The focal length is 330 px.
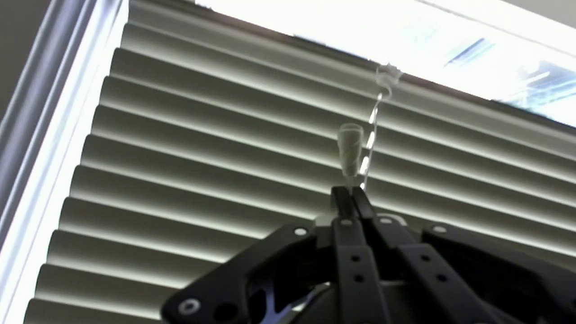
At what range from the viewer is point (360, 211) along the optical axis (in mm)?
140

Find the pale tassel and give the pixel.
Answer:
[349,146]

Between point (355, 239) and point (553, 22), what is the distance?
0.359 metres

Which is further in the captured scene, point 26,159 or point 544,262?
point 26,159

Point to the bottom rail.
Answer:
(441, 87)

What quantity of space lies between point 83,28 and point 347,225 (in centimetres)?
22.4

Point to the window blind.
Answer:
[202, 157]

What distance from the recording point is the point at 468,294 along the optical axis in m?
0.081

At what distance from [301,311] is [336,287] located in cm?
1.2

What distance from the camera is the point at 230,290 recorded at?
0.091 metres

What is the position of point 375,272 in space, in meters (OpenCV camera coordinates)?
(0.024, 0.030, 0.093)

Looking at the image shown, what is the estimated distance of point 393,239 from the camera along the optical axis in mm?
115

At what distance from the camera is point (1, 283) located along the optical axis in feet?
0.641

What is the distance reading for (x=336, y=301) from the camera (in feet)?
0.272

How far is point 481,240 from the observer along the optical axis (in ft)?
0.377

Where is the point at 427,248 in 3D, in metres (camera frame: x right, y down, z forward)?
(0.043, 0.026, 0.103)

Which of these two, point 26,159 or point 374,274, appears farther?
point 26,159

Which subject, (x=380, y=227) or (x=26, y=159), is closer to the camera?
(x=380, y=227)

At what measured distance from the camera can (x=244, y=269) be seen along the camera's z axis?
10.0cm
